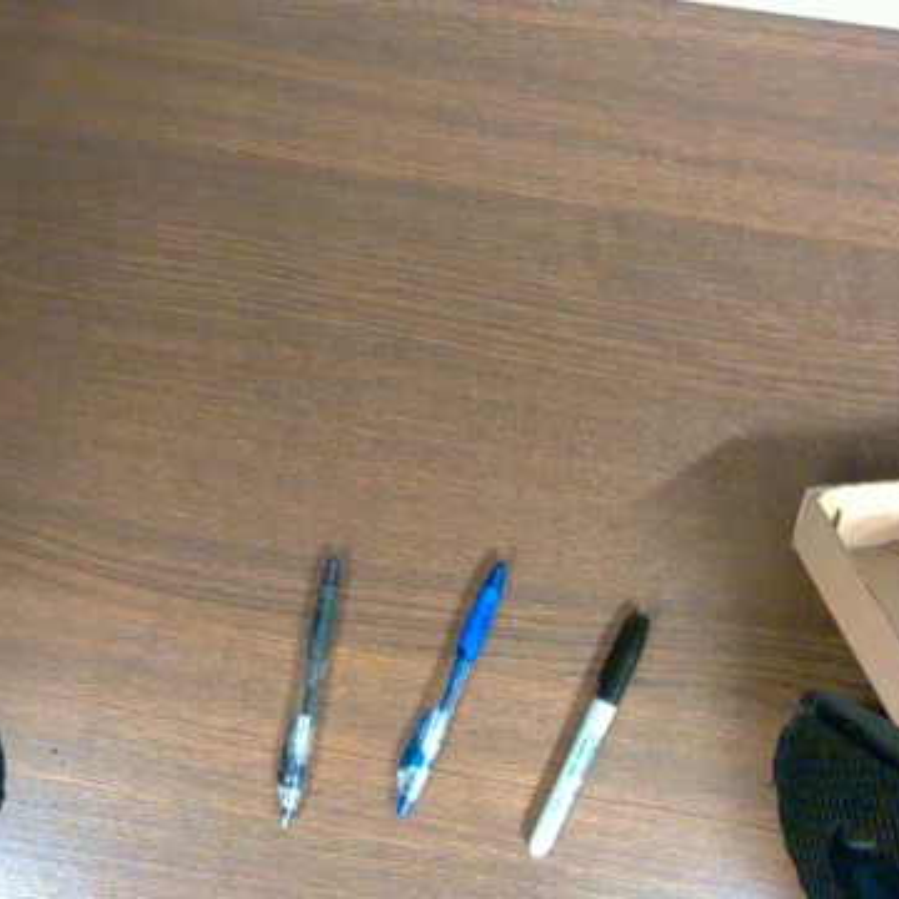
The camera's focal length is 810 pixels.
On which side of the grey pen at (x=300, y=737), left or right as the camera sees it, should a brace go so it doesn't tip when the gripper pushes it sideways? left
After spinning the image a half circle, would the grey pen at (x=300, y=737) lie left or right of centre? right
